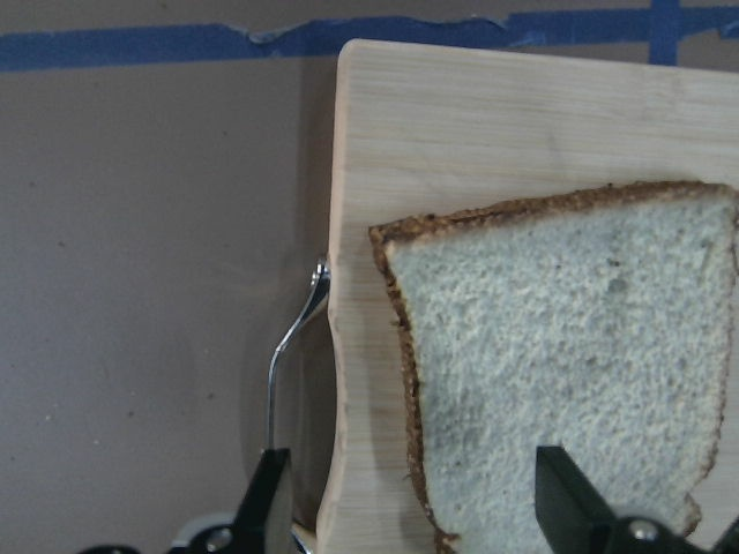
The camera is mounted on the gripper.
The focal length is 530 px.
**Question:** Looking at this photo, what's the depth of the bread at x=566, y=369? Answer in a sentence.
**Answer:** It's roughly 16.2 centimeters from the lens.

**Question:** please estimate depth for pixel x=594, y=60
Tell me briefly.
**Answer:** Close to 15.9 centimeters.

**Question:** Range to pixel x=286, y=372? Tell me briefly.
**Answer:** Depth: 18.0 centimeters.

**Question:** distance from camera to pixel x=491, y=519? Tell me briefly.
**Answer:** Roughly 16.8 centimeters.

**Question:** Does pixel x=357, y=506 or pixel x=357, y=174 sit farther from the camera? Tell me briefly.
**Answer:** Looks like pixel x=357, y=506.

